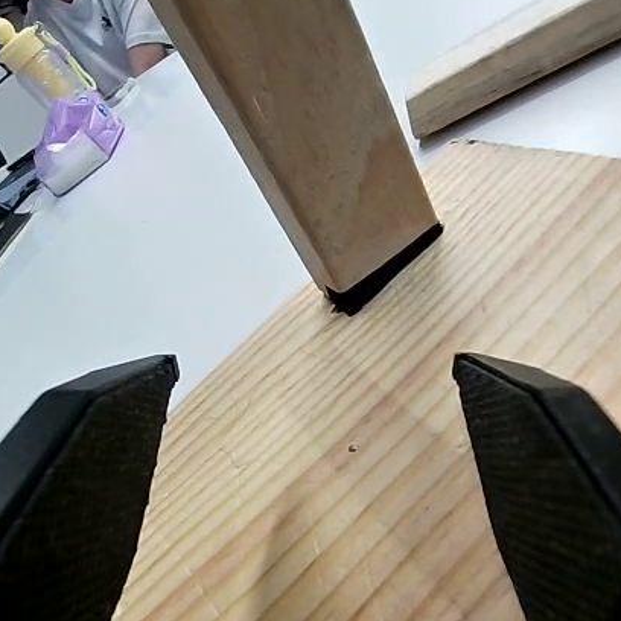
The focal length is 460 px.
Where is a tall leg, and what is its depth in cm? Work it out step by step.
Location: (288, 108)
Edges: (227, 132), (368, 48)
Apparent span = √((368 - 227)² + (132 - 48)²) = 164 px
Actual span ≈ 4.7 cm
Depth = focal length · actual span / apparent span = 460 · 4.7 / 164 = 13.2 cm
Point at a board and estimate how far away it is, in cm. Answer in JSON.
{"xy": [411, 445], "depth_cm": 11.6}
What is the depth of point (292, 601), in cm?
10.8
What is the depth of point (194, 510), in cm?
14.2
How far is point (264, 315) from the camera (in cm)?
18.7
